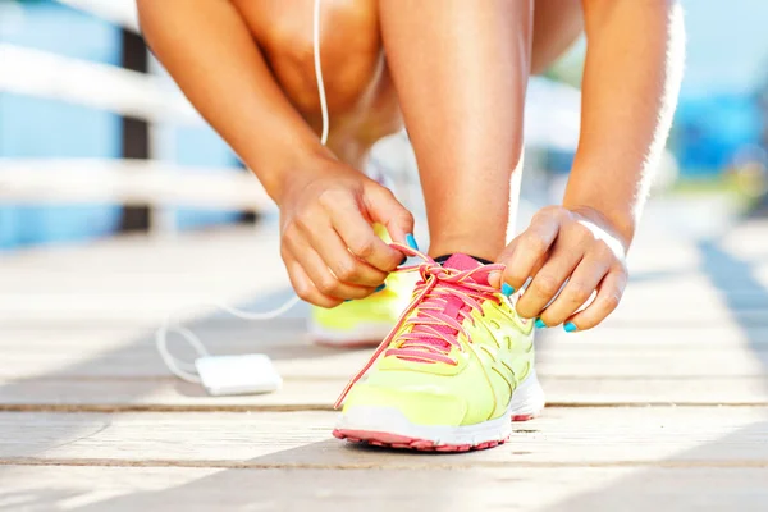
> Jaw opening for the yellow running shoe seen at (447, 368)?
9.4 cm
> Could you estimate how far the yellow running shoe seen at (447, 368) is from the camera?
89.9 cm
